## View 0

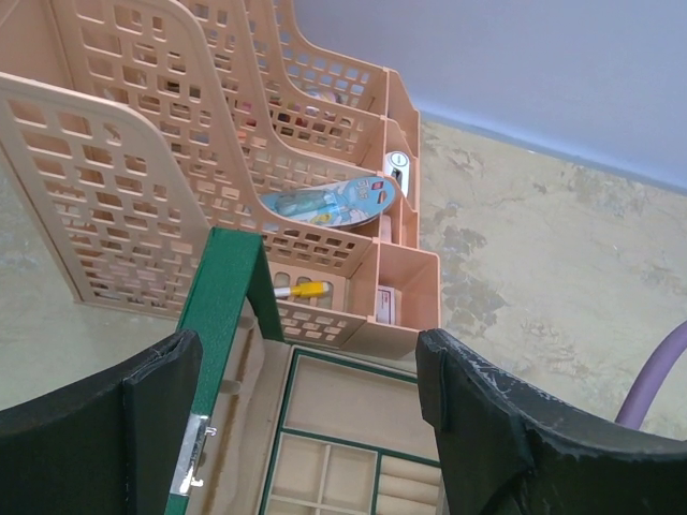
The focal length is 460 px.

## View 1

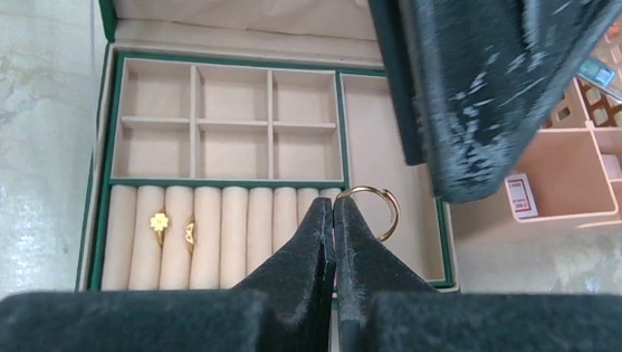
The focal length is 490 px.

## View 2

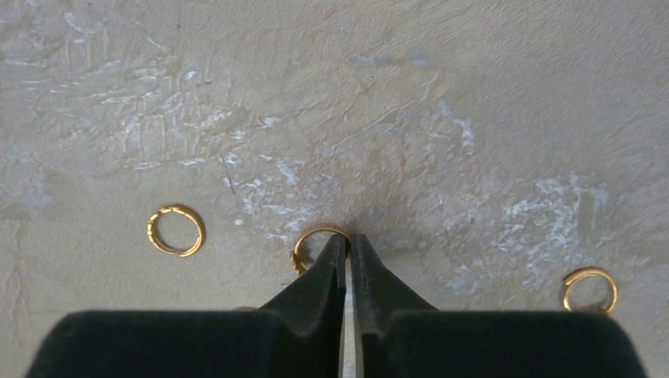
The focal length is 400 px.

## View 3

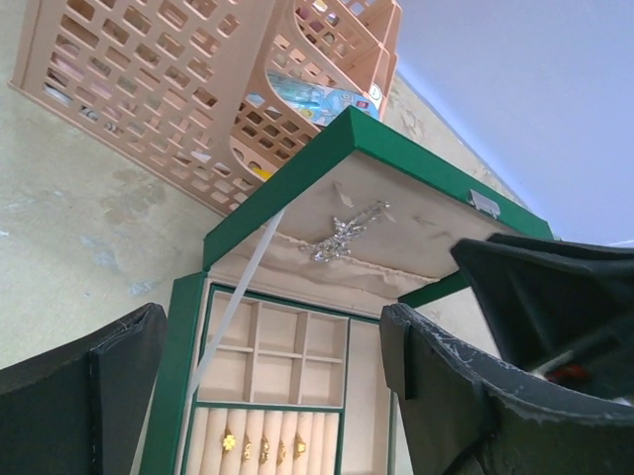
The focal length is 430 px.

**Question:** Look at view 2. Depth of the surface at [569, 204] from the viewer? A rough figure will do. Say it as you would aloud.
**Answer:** Fourteen centimetres.

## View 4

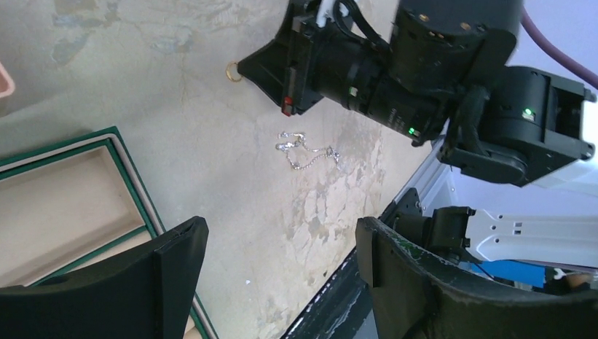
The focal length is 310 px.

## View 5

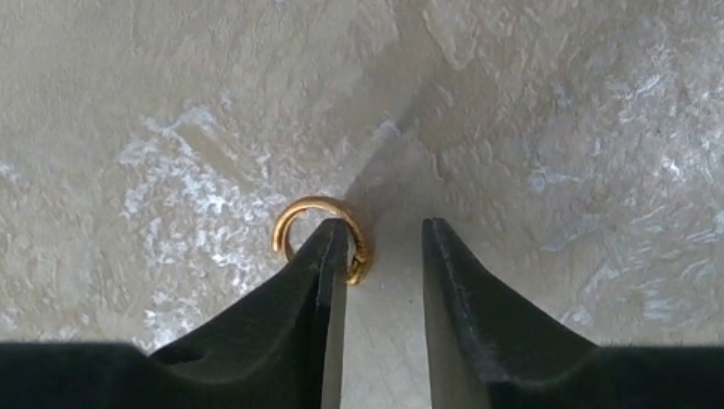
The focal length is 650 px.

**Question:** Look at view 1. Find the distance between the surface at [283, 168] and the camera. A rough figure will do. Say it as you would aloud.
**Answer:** Thirty-three centimetres.

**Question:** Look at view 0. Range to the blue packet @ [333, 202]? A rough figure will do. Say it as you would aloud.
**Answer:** Forty-six centimetres.

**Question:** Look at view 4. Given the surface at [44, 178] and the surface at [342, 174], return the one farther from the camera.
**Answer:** The surface at [342, 174].

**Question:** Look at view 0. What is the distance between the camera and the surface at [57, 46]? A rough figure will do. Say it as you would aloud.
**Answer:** Twenty-six centimetres.

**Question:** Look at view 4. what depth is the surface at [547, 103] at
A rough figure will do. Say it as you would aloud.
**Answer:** Twenty-two centimetres.

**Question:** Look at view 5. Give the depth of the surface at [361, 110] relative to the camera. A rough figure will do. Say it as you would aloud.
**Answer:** Fifteen centimetres.

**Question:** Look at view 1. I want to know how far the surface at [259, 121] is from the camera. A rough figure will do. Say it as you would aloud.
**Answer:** Thirty-three centimetres.

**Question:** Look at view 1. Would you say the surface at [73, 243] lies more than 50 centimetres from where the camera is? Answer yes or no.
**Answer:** No.

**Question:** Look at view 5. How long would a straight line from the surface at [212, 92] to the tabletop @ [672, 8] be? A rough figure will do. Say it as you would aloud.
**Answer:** Ten centimetres.

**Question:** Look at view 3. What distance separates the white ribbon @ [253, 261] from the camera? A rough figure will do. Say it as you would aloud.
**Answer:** Twenty-seven centimetres.

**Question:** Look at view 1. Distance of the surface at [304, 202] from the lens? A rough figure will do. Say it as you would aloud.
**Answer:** Thirty-one centimetres.

